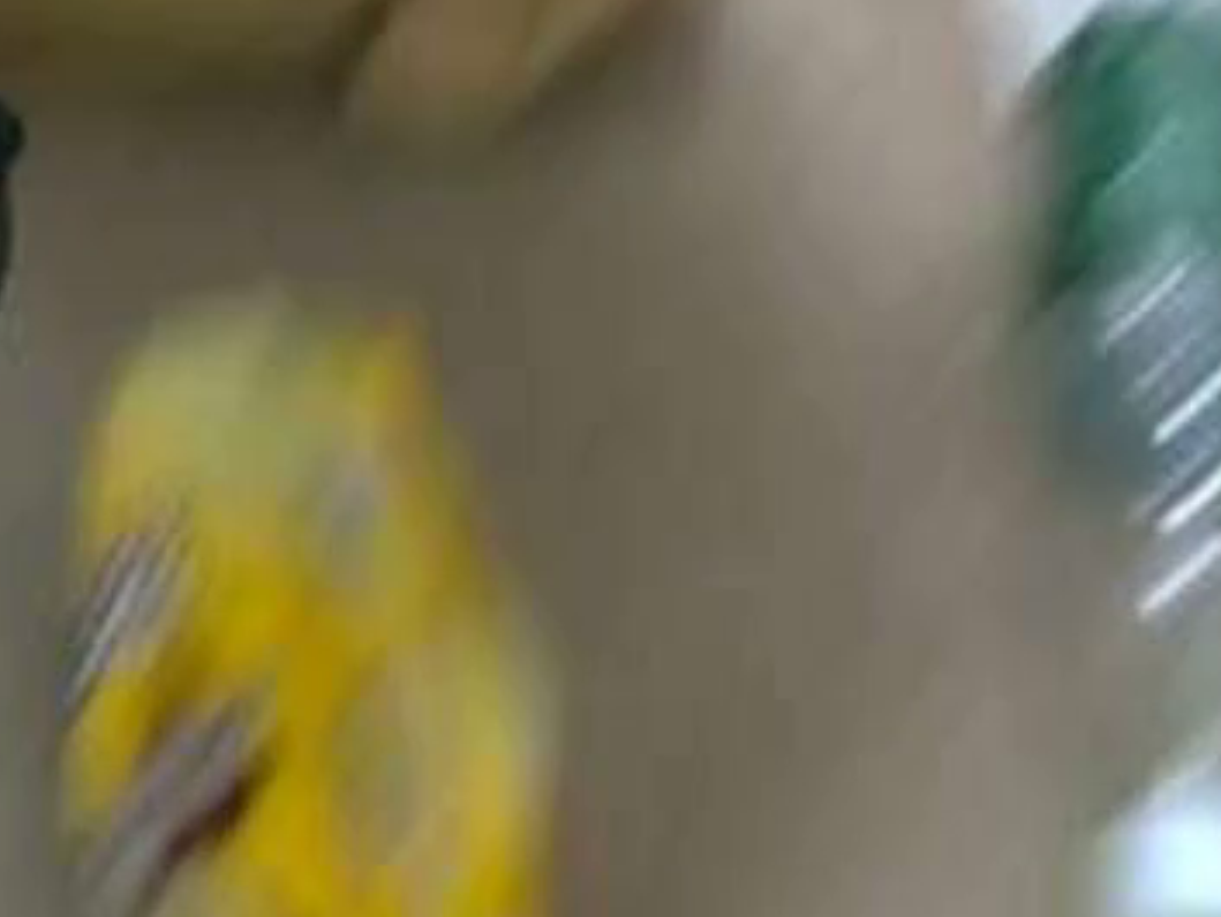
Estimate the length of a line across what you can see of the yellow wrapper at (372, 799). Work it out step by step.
Real span ≈ 8.1 cm
Opposite edges: (60, 799), (548, 799)
Span in pixels = 548 − 60 = 488 px
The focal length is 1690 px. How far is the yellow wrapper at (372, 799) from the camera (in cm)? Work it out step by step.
Depth = focal length × real span / span in pixels = 1690 × 8.1 / 488 = 28.1 cm
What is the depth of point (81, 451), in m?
0.317
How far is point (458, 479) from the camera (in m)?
0.324
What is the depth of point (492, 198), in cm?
36.5
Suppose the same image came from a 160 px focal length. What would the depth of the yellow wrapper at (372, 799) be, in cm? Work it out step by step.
Depth = focal length × real span / span in pixels = 160 × 8.1 / 488 = 2.7 cm
